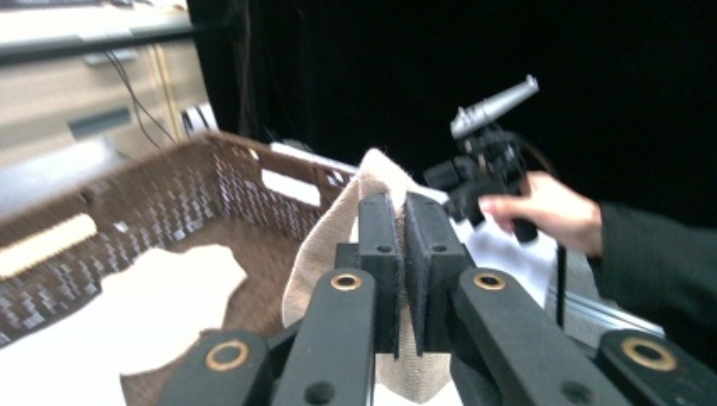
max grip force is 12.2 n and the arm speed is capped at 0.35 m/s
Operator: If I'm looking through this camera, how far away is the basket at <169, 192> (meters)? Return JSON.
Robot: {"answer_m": 0.42}
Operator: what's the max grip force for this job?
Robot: the max grip force is 12.2 n.
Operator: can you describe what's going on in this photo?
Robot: a dark gripper with two jaws is holding up a piece of pale cloth next to a brown woven-look basket with more light fabric inside. on the right, a person's hand in a dark sleeve is holding a black device. there's a black backdrop behind and some light-coloured drawers at the upper left.
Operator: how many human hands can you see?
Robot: just one
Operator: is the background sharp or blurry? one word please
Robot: blurry
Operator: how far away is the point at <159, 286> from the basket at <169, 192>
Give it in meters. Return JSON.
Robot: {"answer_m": 0.12}
